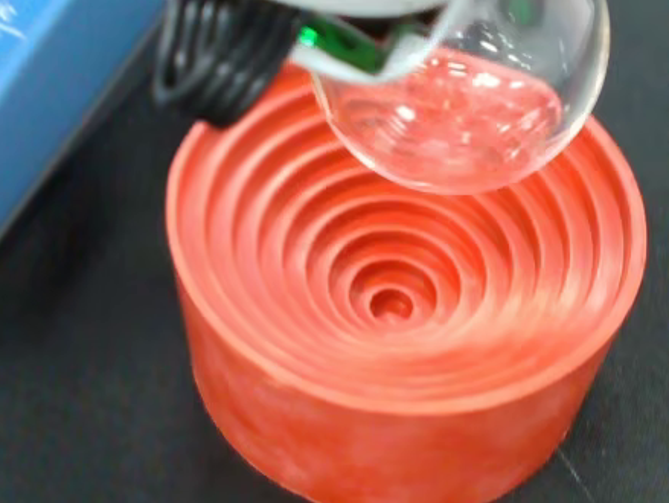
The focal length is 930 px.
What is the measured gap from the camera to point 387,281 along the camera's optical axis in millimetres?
211

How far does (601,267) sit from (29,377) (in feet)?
0.414

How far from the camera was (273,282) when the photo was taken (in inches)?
7.45

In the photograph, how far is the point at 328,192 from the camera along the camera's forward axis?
0.205 meters

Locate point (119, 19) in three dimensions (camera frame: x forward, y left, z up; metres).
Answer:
(0.216, 0.049, 0.053)

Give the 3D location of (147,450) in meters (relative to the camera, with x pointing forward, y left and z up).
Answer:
(0.202, 0.040, -0.043)

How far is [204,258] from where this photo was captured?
0.588ft

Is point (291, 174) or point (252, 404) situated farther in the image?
point (291, 174)

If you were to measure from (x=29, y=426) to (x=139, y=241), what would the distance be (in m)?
0.052

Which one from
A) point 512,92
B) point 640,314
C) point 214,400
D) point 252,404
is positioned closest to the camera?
point 512,92

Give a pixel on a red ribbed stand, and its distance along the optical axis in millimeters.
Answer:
[406,320], 203 millimeters

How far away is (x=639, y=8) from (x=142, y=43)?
15.8 centimetres

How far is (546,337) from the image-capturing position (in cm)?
17.4

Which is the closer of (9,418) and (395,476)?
(395,476)

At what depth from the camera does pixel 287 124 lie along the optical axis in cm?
20.2

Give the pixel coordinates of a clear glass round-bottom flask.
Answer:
(473, 90)

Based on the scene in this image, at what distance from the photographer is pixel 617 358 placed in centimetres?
21.8

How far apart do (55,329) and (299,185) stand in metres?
0.067

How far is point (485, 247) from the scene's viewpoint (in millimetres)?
204
